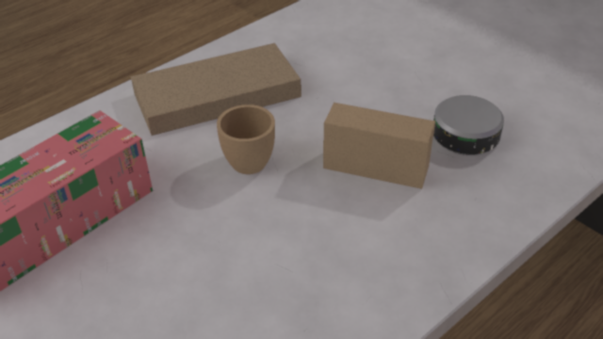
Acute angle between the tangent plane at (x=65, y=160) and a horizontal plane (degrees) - 0°
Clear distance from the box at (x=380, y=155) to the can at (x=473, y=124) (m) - 0.04 m
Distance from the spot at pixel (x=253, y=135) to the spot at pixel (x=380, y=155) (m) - 0.16 m
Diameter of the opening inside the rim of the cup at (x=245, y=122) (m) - 0.06 m
